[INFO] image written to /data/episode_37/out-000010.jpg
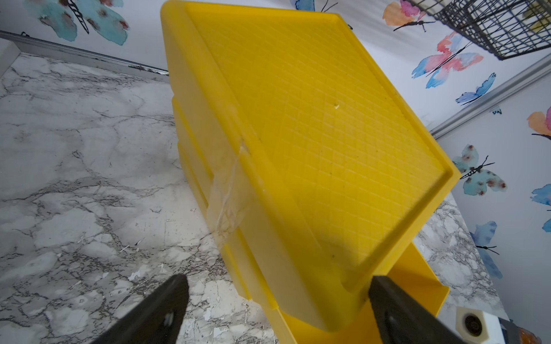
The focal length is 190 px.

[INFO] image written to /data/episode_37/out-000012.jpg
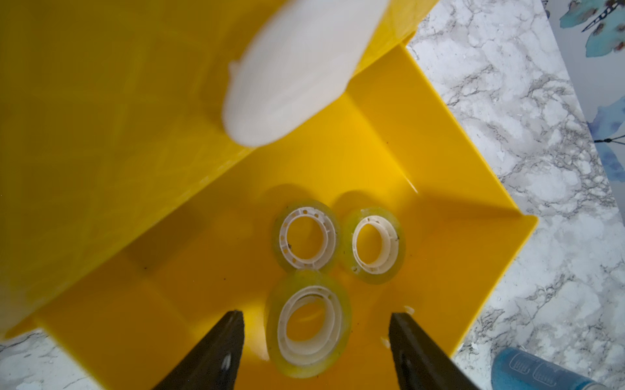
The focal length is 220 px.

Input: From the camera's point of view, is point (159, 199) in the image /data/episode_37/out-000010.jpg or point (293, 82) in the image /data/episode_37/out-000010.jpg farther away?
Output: point (159, 199) in the image /data/episode_37/out-000010.jpg
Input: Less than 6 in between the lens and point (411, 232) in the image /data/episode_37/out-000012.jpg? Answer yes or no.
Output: no
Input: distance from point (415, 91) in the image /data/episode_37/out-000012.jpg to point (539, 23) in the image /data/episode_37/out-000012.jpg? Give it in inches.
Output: roughly 16.4 in
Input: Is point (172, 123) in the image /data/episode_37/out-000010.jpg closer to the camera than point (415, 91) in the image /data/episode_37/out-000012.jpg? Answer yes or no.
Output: no
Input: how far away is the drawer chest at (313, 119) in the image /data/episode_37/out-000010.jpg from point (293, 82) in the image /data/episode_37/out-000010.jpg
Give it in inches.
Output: roughly 1.2 in
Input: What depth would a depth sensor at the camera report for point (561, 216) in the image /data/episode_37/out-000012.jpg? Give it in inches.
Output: roughly 12.6 in
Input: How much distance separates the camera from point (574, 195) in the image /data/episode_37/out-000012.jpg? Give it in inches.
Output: roughly 13.1 in
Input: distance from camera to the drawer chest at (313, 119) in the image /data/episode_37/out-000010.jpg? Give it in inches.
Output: roughly 5.2 in
